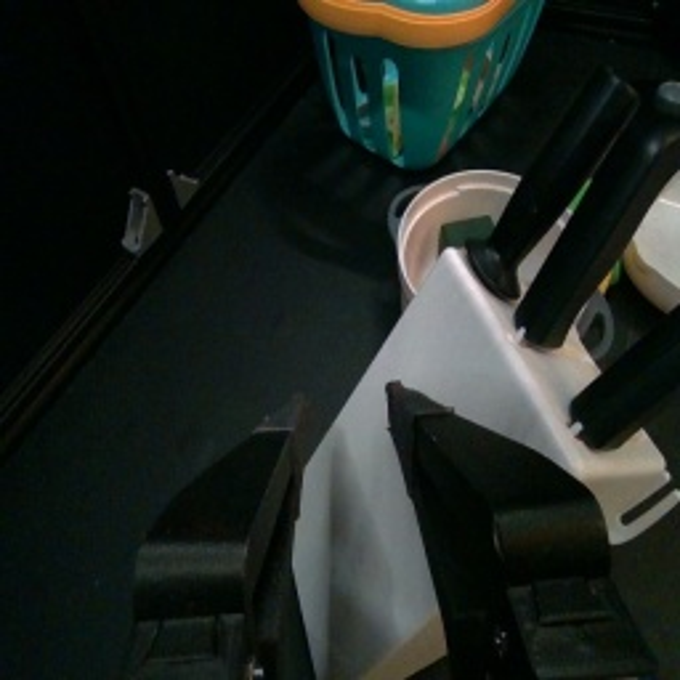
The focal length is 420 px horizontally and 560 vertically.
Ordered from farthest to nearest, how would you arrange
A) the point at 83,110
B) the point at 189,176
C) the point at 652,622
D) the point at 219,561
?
the point at 189,176 > the point at 83,110 > the point at 652,622 > the point at 219,561

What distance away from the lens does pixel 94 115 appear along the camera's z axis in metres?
0.293

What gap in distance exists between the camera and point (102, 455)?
27.8 centimetres

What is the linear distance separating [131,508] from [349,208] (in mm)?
245

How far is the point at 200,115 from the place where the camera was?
37.4cm

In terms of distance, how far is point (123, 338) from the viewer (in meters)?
0.321

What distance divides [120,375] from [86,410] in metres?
0.028

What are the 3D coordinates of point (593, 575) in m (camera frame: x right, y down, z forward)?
(0.044, 0.030, 0.072)

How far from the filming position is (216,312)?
327mm

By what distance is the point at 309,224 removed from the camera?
0.365 m

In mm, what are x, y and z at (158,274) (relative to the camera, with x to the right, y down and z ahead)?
(-154, -43, 349)

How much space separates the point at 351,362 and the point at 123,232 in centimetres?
20.4

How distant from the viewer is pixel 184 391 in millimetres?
296

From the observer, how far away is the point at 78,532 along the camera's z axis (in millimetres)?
255

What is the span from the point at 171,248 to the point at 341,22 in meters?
0.194

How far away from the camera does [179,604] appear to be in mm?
69

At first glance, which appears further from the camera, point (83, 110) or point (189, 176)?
point (189, 176)

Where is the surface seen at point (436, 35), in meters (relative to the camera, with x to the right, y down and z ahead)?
(0.063, -0.152, 0.272)

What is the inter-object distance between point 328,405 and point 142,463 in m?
0.126

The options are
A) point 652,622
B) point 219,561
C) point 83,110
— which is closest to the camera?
point 219,561

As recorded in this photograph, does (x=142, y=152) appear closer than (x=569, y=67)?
Yes

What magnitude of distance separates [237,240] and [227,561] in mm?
315

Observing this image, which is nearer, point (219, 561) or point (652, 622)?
point (219, 561)
